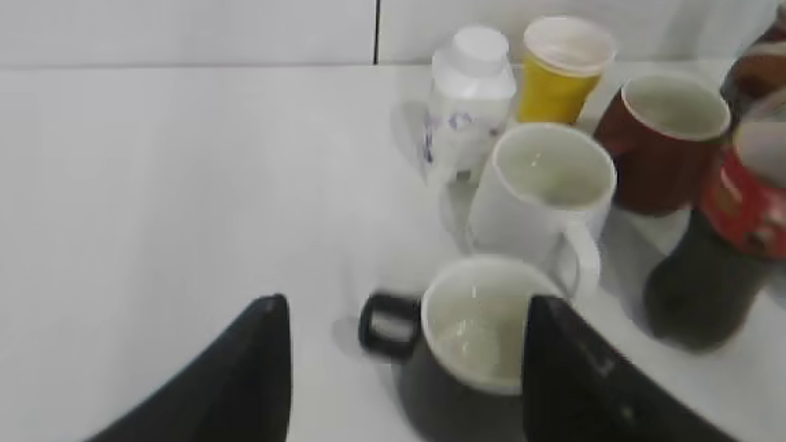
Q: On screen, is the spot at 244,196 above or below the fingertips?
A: above
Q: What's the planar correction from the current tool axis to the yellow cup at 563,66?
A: right: 4.9 inches, down: 1.5 inches
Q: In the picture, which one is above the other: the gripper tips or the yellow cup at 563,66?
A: the yellow cup at 563,66
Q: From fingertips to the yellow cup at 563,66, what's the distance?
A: approximately 16.7 inches
